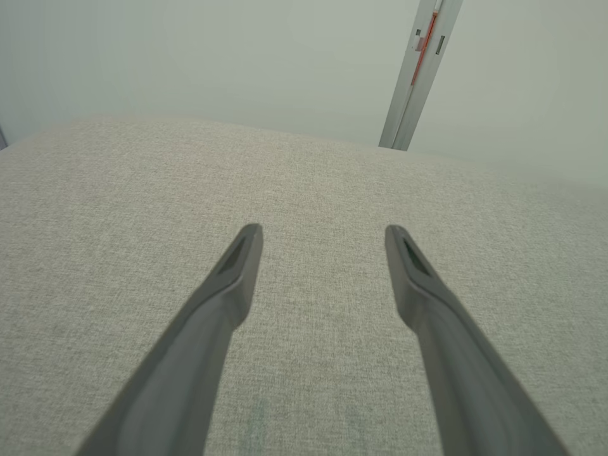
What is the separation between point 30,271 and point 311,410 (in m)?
0.199

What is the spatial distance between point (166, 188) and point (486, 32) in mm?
679

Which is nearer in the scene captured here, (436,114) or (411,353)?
(411,353)

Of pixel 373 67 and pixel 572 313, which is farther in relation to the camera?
pixel 373 67

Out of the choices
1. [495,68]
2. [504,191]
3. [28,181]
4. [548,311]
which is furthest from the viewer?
[495,68]

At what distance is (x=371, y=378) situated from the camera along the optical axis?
0.578 feet

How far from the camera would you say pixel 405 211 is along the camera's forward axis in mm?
298

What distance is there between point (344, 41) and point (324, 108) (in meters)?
0.142

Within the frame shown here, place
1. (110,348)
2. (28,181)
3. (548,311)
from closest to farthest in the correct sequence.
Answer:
1. (110,348)
2. (548,311)
3. (28,181)

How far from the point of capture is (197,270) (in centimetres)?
21.5

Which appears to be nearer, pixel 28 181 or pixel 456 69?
pixel 28 181

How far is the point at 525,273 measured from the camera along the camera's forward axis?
0.252m

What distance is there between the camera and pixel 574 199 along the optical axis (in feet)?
1.264

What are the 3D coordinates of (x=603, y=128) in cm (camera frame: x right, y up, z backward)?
(71.7, 23.8, -67.8)

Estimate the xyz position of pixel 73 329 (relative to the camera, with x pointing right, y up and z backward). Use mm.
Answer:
(-131, -58, -176)

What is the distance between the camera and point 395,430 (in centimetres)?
16.0

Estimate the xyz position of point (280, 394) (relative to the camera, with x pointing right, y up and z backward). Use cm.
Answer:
(-1.2, -8.8, -16.5)

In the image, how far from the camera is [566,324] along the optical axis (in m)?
0.218

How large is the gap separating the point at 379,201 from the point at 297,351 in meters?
0.178

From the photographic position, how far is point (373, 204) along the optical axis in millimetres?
299

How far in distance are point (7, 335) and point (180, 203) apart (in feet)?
0.457

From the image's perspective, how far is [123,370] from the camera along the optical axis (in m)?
0.165
